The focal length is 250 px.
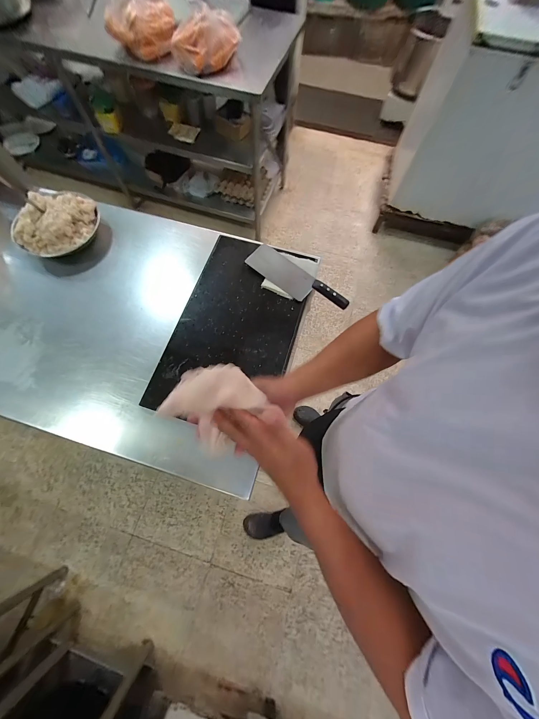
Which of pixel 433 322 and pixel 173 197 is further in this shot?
pixel 173 197

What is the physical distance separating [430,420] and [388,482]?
8.5cm

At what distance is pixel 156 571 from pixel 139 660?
0.975ft

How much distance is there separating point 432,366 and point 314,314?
1.486m

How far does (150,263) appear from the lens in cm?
78.2

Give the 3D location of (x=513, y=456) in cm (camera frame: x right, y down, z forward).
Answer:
(17.0, 6.8, 17.6)

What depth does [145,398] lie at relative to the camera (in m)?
0.605

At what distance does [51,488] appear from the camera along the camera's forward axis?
1.323 m

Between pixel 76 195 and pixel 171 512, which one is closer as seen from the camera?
pixel 76 195

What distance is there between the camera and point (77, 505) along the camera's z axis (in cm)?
131.4

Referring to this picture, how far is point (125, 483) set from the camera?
1351 millimetres

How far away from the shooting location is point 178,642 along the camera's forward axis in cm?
111.1

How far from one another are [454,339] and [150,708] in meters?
1.604

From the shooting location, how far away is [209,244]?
0.803 metres

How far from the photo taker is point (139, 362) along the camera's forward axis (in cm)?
66.0

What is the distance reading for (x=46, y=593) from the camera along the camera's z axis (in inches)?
45.37

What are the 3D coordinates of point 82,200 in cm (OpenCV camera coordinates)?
(-56.5, -48.0, 76.2)

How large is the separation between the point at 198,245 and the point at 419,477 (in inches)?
32.53

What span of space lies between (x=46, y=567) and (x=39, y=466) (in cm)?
47.3

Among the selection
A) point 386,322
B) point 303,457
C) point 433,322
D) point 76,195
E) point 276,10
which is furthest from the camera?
point 276,10

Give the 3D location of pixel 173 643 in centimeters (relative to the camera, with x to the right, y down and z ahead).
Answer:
(-42.4, 125.0, 111.1)

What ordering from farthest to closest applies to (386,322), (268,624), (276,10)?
1. (276,10)
2. (268,624)
3. (386,322)

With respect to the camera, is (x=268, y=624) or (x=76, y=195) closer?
(x=76, y=195)
